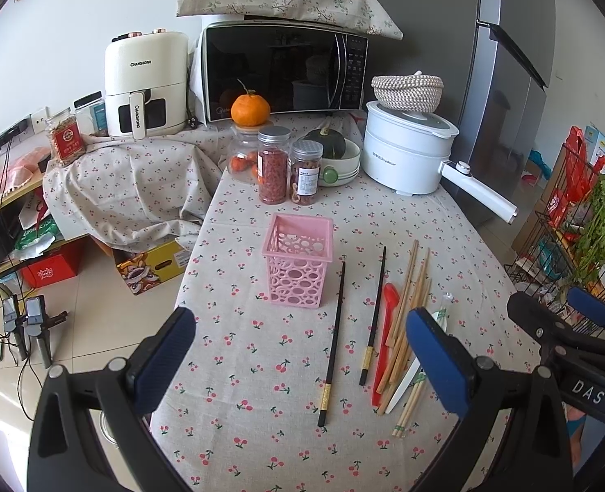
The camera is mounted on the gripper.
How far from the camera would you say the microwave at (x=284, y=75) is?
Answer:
52.4cm.
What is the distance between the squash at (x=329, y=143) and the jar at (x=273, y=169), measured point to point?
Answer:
Looks like 15.5cm.
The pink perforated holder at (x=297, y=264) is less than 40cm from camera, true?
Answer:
Yep.
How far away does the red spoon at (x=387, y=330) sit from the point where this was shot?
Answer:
Roughly 30.8cm from the viewpoint.
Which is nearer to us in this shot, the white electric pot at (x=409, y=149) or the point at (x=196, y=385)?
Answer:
the point at (x=196, y=385)
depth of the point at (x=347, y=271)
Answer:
Close to 38.7cm.
